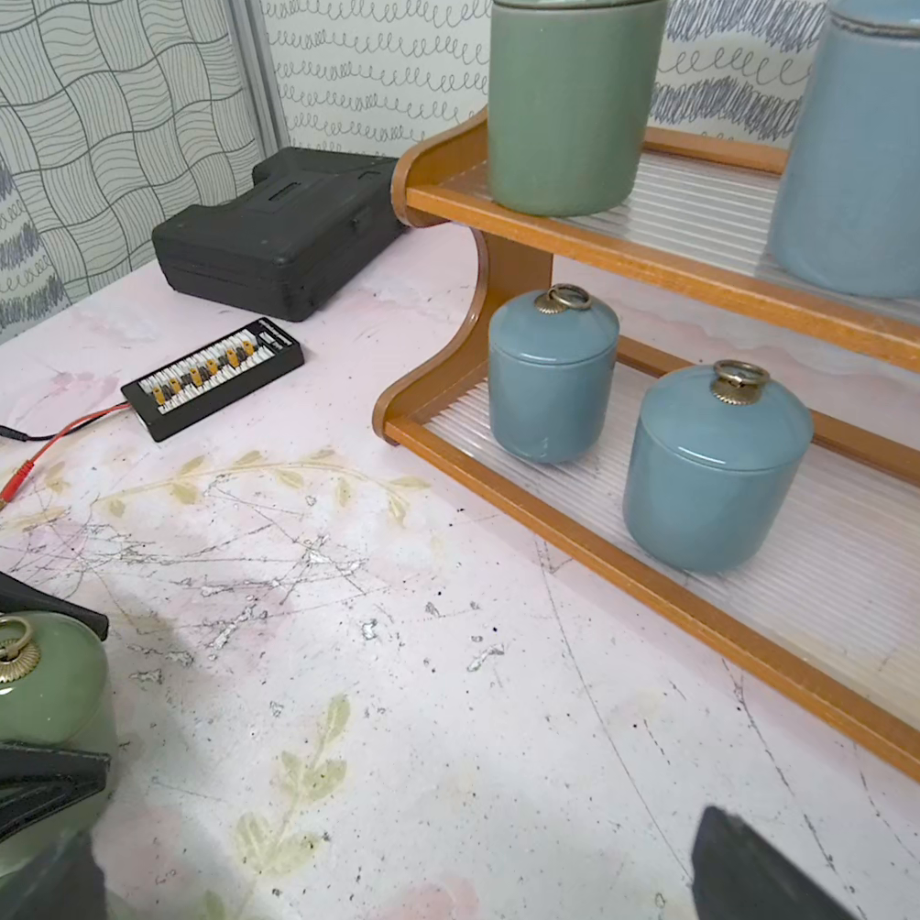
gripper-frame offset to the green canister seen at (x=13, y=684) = left 16 cm / down 8 cm / forward 13 cm
